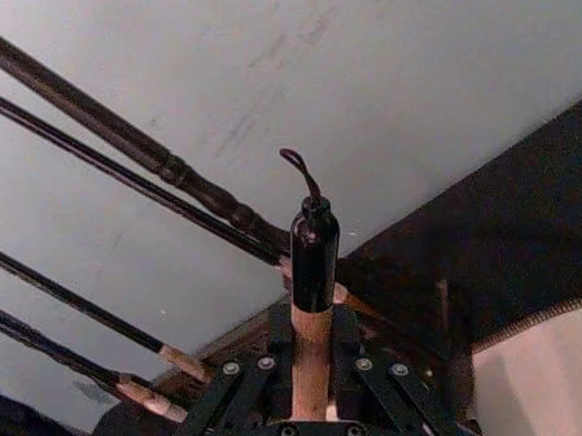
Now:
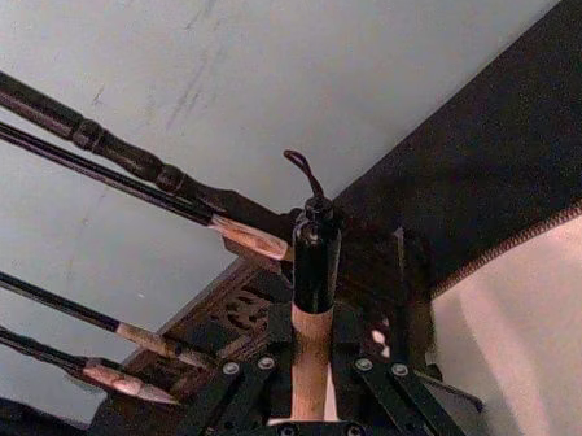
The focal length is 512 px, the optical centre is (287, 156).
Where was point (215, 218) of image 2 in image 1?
[282, 259]
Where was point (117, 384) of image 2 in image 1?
[147, 403]
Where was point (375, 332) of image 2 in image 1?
hidden
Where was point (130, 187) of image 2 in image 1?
[207, 223]
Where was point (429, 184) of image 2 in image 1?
[473, 239]
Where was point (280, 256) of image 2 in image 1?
[339, 301]
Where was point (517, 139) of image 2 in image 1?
[568, 207]
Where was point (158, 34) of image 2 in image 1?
[223, 68]
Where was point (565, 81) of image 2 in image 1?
out of view
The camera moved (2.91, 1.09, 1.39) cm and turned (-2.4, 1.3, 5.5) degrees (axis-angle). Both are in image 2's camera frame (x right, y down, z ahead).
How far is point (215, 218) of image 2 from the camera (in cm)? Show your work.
Match in image 1: (282, 259)
Lens distortion: small
Corrected for the turn = (282, 259) rotated by (2.4, -1.3, -5.5) degrees = (279, 237)
Parallax in x = 279 − 215 = 64 px
Pixels from centre = 279 − 287 = -8 px
Depth = (focal length × move right − pixels from centre × move ahead) / parallax = (512 × 2.91 − (-8) × 1.39) / 64 = (1489.92 − (-11.12)) / 64 = 1501.04 / 64 = 23.5 cm
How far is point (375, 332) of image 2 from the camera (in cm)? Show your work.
Match in image 1: hidden, so can't triangulate
Estimated depth ≈ 26.5 cm
